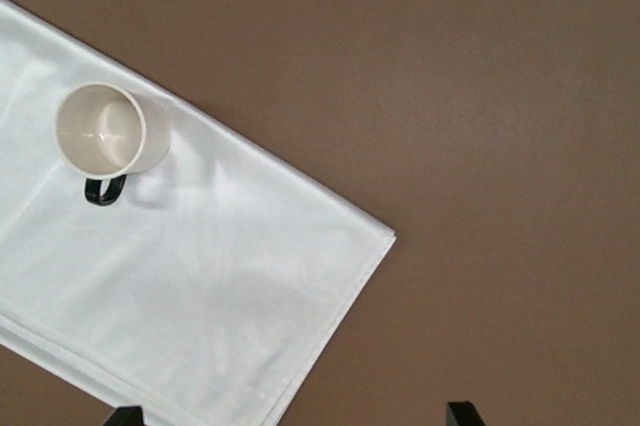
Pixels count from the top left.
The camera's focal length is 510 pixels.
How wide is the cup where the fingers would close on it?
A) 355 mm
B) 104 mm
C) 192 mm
B) 104 mm
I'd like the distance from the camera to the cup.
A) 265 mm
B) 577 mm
B) 577 mm
